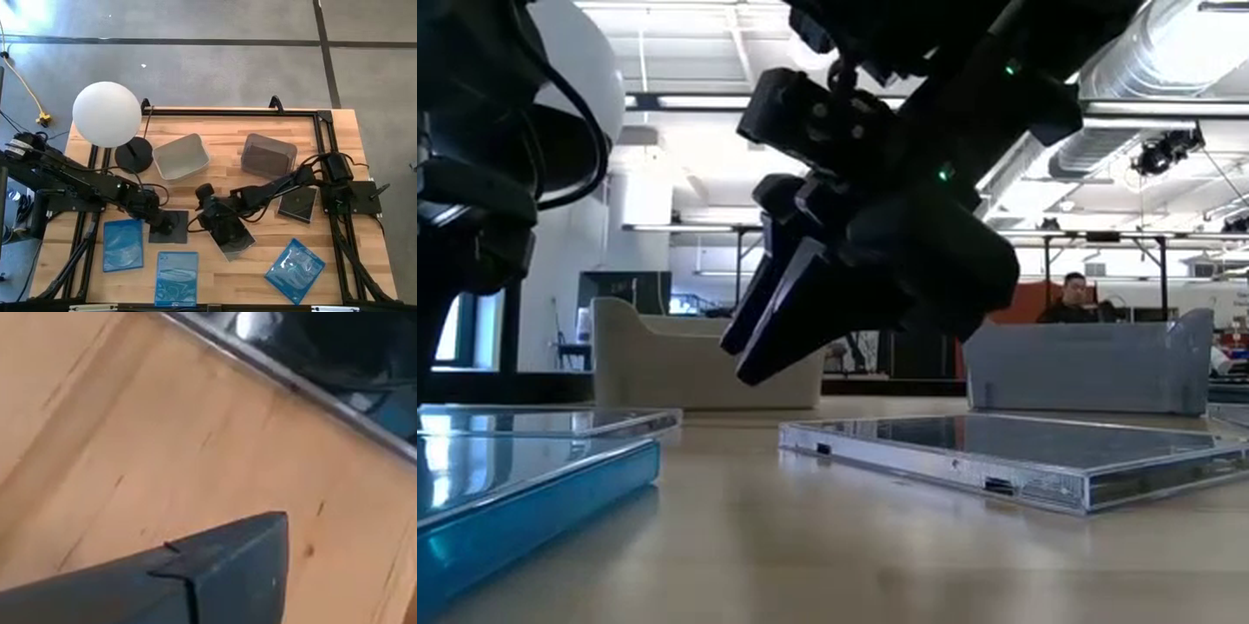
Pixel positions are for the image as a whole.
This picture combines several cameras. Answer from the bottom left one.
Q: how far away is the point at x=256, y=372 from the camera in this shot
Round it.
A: 0.14m
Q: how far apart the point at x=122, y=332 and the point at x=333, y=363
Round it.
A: 0.05m
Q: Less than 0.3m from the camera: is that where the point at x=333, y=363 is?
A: yes
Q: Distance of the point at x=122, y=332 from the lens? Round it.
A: 0.14m
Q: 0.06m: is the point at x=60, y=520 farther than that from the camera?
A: yes
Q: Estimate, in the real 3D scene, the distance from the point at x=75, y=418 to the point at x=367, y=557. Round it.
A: 0.08m
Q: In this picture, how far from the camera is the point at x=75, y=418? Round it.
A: 0.13m
